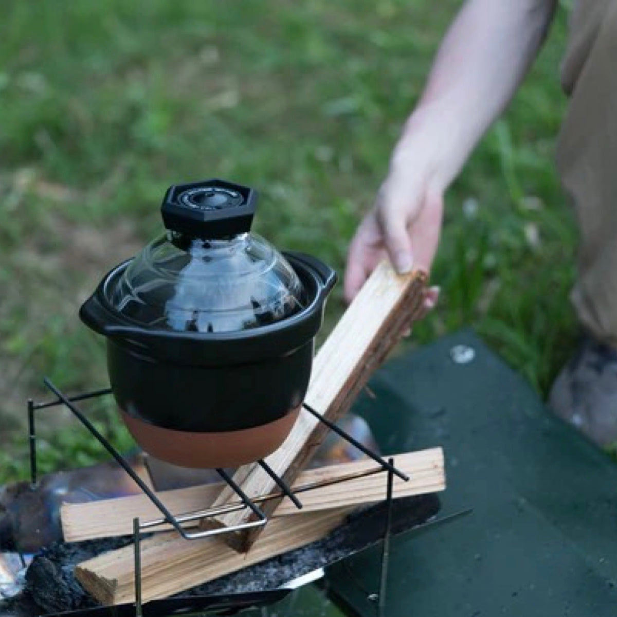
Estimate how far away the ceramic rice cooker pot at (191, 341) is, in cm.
137.4
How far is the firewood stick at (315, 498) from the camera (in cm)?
152.9
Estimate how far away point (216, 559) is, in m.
1.487
